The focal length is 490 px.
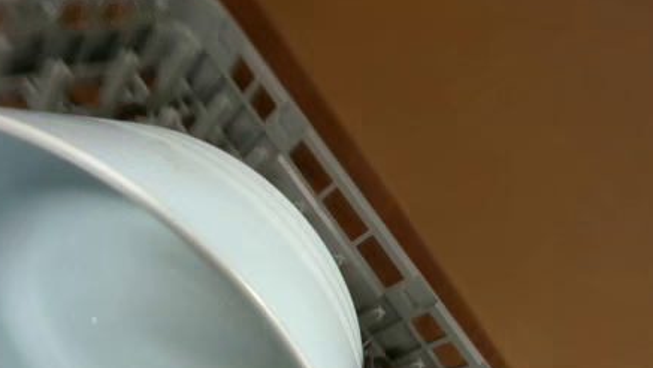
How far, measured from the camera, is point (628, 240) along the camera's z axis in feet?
1.51

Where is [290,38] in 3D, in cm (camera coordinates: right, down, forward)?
(-4.3, -18.1, 61.5)

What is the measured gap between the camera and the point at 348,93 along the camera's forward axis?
1.930 feet

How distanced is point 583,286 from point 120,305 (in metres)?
0.50

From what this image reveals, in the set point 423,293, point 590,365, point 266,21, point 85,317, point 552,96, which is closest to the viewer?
point 85,317

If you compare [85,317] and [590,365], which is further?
[590,365]

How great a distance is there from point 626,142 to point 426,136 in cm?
20.1

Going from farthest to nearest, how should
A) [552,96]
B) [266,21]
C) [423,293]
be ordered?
[266,21], [552,96], [423,293]

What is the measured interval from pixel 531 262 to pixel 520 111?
16.8cm

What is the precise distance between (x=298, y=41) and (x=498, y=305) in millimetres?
404

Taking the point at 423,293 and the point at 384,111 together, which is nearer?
the point at 423,293

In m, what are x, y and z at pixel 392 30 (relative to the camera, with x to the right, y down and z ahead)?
(0.073, -0.168, 0.534)

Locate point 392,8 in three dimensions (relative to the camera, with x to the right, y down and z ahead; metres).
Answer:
(0.072, -0.190, 0.527)

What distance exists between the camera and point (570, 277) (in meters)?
0.50

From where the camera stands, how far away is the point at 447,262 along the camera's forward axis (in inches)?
22.83

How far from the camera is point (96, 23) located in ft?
1.28

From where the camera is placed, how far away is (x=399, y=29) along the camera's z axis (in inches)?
20.83

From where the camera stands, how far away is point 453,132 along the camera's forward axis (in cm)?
52.8

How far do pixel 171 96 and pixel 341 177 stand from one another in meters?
0.18

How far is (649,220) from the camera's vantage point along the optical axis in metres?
0.44

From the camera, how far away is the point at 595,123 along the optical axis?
446mm

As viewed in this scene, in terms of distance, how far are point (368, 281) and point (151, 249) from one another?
1.101ft
